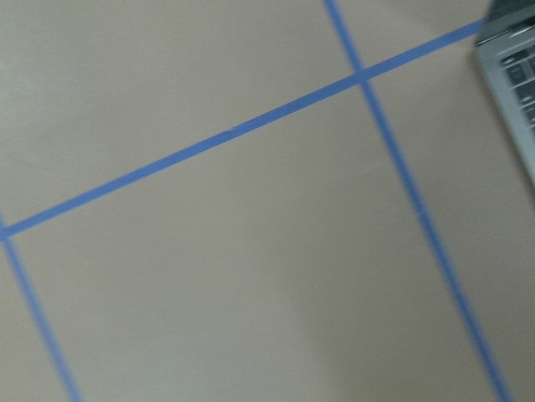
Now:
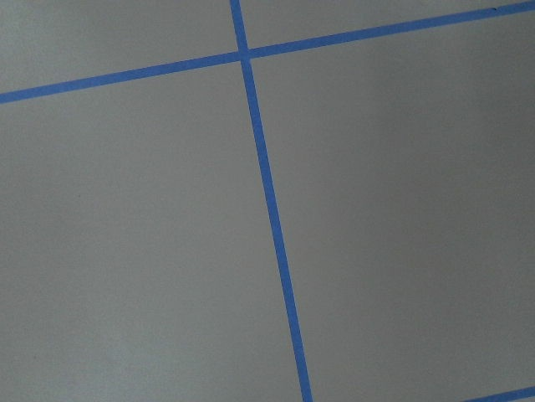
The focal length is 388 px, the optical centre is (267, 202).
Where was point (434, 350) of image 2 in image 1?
out of view
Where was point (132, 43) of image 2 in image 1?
out of view
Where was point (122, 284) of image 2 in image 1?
out of view
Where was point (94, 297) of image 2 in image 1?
out of view
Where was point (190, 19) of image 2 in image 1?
[32, 173]
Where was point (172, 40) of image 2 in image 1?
[22, 196]
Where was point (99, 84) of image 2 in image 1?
out of view
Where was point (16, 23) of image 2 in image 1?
out of view
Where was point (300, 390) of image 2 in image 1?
out of view
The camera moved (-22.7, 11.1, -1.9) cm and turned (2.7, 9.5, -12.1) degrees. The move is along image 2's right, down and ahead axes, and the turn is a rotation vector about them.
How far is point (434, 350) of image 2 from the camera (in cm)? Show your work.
In image 1: out of view, so can't triangulate
Estimated depth ≈ 40.1 cm
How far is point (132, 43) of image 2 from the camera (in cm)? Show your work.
In image 1: out of view, so can't triangulate
Estimated depth ≈ 38.5 cm
